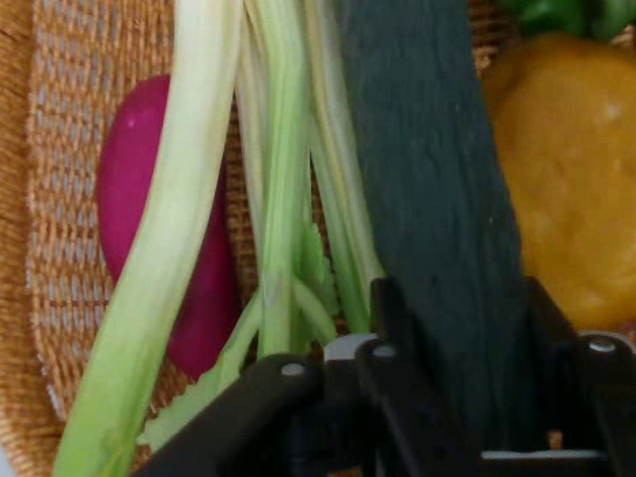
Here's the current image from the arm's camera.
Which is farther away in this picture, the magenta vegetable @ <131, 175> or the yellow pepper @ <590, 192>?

the magenta vegetable

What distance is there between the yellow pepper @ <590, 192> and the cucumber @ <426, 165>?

67mm

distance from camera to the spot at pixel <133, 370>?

244mm

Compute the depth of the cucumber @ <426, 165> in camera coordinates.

180mm

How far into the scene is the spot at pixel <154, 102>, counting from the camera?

294mm

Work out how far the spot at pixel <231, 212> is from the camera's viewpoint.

322mm

